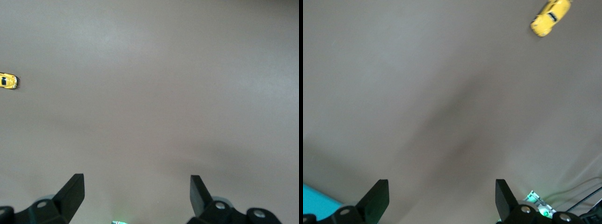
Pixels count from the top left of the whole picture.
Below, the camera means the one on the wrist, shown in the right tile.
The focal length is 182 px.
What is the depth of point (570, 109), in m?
0.534
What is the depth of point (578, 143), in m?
0.575
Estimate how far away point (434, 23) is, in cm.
40.6
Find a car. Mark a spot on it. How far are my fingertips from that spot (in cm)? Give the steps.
Where the fingertips would meet: at (442, 182), depth ≈ 16.4 cm
Car: at (550, 18), depth ≈ 41.8 cm
Forward = object depth - fingertip depth = 41.8 - 16.4 = 25.4 cm
Right of the fingertips ≈ 23.5 cm
Down from the fingertips ≈ -28.6 cm
Total distance = √(forward² + right² + down²) = √(25.4² + 23.5² + (-28.6)²) = 44.9 cm
